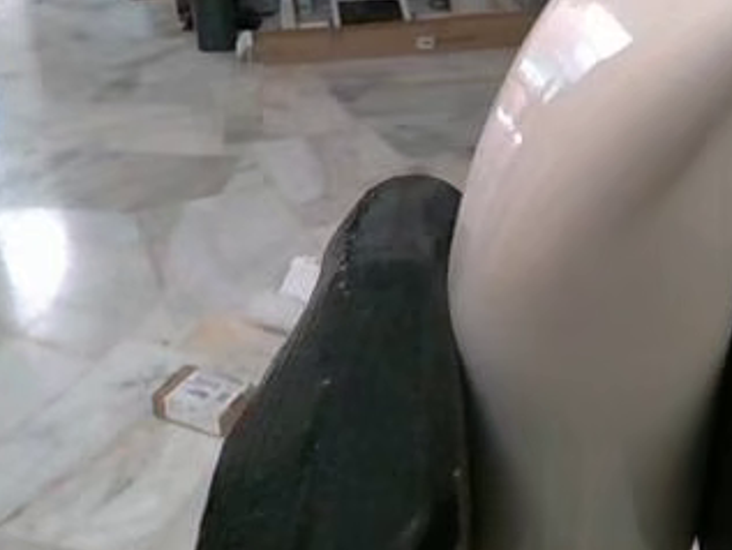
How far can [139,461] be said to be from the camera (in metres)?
1.27

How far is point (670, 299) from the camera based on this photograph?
0.06m

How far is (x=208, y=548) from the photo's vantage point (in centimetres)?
6.2

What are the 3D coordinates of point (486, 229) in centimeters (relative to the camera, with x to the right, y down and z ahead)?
(0.8, -0.3, 6.2)

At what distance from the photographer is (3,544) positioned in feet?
3.82

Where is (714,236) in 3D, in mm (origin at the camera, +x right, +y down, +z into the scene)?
(22, -2, 59)

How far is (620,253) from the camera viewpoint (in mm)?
58

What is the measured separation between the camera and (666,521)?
73 mm

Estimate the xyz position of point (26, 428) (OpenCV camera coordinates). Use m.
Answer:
(-0.469, 0.209, 1.345)

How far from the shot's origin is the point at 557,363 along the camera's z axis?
0.206 feet

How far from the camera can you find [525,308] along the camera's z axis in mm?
61

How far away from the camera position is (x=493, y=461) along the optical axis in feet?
0.23
